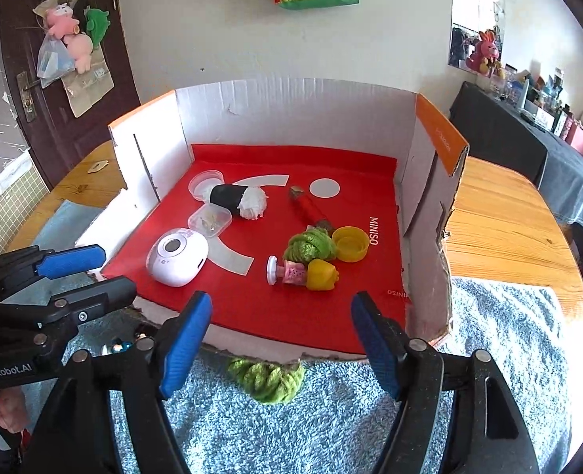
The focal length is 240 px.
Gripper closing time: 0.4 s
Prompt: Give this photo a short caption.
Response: Robot grippers beside an open box of small items

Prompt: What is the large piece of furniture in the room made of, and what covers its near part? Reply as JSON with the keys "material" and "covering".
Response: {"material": "wood", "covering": "light blue towel"}

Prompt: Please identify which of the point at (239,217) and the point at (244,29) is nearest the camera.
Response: the point at (239,217)

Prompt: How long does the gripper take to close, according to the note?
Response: 0.4 s

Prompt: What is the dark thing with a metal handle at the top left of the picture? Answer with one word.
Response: Door

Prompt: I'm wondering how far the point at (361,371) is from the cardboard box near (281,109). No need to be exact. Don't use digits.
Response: two hundred fifty-three millimetres

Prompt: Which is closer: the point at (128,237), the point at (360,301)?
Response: the point at (360,301)

